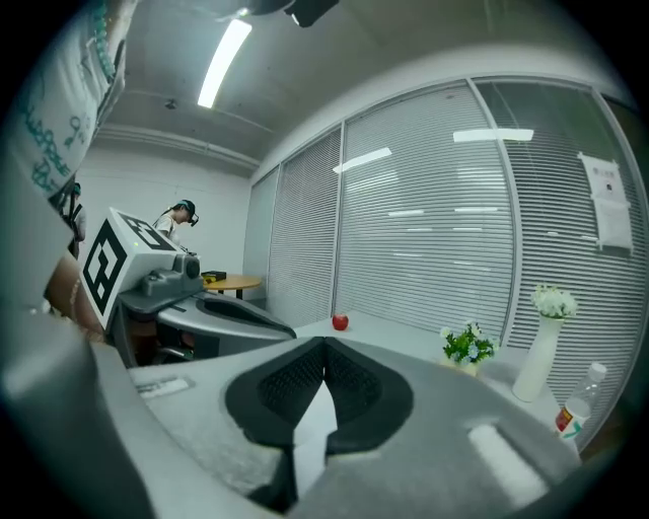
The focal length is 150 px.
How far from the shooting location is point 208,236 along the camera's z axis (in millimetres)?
2325

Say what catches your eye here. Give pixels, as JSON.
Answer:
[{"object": "white strip", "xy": [311, 430]}]

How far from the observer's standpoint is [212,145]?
1.835 m

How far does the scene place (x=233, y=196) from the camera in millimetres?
2579

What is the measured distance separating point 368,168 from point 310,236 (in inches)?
30.12

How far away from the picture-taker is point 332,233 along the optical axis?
1240mm

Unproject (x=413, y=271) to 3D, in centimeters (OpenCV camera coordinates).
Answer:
(51.2, 6.2, 80.8)

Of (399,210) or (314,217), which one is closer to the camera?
(399,210)

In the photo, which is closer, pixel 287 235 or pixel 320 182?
pixel 320 182

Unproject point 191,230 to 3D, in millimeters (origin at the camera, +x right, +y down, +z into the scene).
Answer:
(-2313, -519, 2133)

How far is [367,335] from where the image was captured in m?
0.670

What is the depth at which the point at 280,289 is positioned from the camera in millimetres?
1726

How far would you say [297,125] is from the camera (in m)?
1.742

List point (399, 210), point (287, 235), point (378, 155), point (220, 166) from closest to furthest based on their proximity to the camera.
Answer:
point (399, 210), point (378, 155), point (287, 235), point (220, 166)

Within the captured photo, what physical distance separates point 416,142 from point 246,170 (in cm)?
313.9

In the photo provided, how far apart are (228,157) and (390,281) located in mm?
3174

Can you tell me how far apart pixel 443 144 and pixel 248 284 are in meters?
2.099

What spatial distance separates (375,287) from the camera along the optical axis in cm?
96.3
